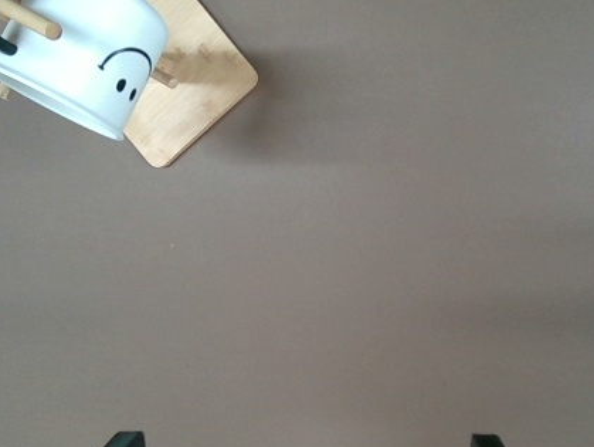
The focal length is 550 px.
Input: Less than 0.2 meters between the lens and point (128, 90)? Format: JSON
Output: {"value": false}
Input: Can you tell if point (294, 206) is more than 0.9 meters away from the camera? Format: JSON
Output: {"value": false}
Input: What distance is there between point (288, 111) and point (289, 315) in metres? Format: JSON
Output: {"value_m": 0.234}
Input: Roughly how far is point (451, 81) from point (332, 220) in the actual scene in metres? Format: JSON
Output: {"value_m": 0.199}
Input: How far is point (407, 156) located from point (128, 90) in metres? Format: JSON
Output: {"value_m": 0.328}
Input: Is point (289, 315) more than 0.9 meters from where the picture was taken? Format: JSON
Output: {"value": false}
